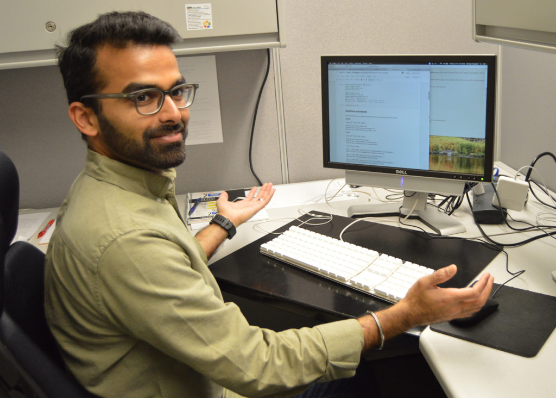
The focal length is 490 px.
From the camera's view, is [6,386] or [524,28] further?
[524,28]

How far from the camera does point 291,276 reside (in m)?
1.05

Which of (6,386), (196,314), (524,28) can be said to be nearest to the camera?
(6,386)

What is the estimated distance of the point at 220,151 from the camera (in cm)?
162

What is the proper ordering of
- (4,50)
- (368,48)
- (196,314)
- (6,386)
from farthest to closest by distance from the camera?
1. (368,48)
2. (4,50)
3. (196,314)
4. (6,386)

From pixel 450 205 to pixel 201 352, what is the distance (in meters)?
0.88

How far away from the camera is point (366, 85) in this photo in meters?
1.25

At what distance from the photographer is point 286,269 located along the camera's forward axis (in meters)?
1.08

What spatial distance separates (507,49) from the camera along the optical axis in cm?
158

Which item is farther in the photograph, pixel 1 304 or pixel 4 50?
pixel 4 50

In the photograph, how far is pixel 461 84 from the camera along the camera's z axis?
114 cm

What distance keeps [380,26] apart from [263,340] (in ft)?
3.70

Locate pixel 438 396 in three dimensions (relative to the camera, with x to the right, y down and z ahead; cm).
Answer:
(50, 61, 152)

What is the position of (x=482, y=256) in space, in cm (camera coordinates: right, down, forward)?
(45, 13, 107)

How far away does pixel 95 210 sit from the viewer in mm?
767

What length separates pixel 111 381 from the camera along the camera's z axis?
773 mm

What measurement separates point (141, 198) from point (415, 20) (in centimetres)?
113

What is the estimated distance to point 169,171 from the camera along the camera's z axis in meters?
0.98

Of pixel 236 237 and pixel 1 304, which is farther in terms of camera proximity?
pixel 236 237

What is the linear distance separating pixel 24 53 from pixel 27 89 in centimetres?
29

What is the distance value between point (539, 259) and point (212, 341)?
731 millimetres

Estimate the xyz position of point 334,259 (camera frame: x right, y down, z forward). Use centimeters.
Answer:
(12, 13, 105)

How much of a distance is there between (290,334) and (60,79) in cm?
111
